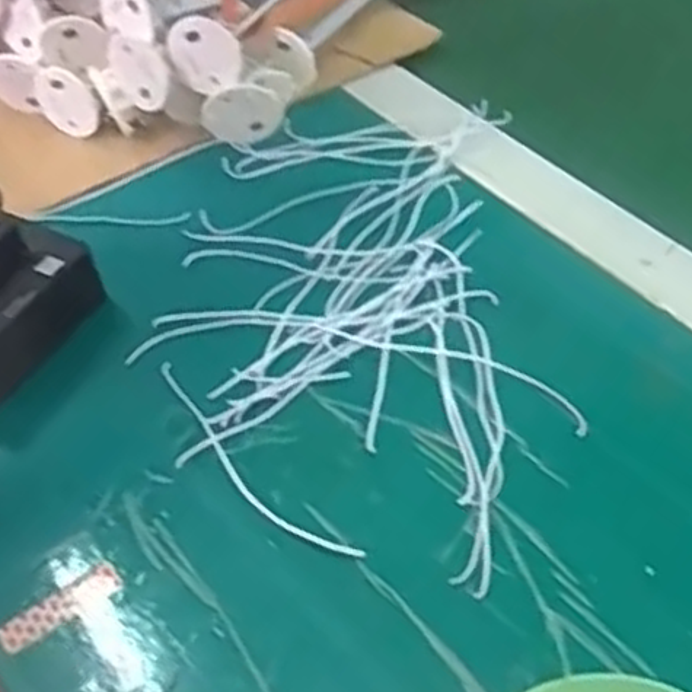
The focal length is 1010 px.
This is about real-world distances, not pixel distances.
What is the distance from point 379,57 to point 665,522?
13.02 inches

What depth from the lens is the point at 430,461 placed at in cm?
39.0

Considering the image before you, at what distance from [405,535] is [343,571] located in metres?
0.03

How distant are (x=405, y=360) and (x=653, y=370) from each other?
0.338ft

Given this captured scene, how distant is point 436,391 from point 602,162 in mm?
190

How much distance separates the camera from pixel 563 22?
634 millimetres

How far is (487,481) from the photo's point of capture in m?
0.38

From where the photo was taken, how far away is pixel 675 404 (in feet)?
1.31

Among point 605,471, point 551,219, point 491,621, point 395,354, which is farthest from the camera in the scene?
point 551,219

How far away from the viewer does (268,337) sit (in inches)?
17.08

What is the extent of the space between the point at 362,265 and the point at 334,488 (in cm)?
11.7

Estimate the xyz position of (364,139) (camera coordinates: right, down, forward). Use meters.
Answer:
(0.010, -0.110, 0.533)

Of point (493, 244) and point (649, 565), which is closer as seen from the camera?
point (649, 565)

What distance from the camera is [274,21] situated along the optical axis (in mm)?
536

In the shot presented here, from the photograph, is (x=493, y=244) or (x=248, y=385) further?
(x=493, y=244)

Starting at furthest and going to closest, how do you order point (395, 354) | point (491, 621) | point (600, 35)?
1. point (600, 35)
2. point (395, 354)
3. point (491, 621)

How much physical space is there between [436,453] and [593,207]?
0.17 meters

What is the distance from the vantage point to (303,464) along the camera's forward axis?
397mm

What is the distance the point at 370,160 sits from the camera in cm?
51.7

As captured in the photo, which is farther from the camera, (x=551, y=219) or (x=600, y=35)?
(x=600, y=35)

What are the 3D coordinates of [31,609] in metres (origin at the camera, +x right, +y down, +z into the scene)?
(-0.112, 0.094, 0.362)

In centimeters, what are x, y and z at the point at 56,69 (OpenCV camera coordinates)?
(-15.0, -14.4, 52.6)

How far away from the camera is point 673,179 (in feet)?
1.69
